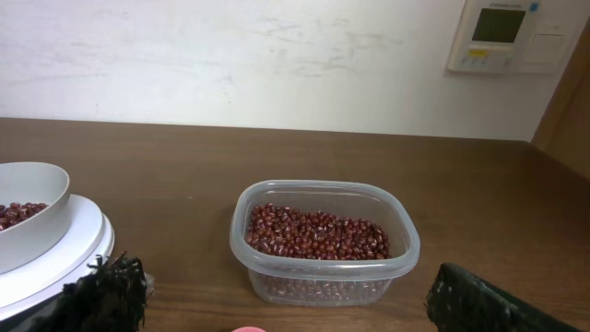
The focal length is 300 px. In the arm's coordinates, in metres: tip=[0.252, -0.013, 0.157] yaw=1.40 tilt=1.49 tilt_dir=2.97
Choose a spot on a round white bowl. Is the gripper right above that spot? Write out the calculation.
Round white bowl: at (33, 181)
Going straight down, the gripper lands: below the picture
Gap right in the picture ≈ -0.256 m
Gap up in the picture ≈ 0.184 m
Picture right, in the arm's axes = (cos(yaw), sin(yaw)) = (cos(1.40), sin(1.40)) = (0.170, 0.985)
Picture up, in the arm's axes = (-sin(yaw), cos(yaw)) = (-0.985, 0.170)
Move = gap right * picture right + gap up * picture up = -0.256 * (0.170, 0.985) + 0.184 * (-0.985, 0.170) = (-0.225, -0.221) m
Target = tip + move = (0.252, -0.013) + (-0.225, -0.221) = (0.027, -0.234) m
Distance to move = sqrt((-0.225)^2 + (-0.221)^2) = 0.315 m
Lined up (within 0.02 m)? 0.315 >= 0.02, so no
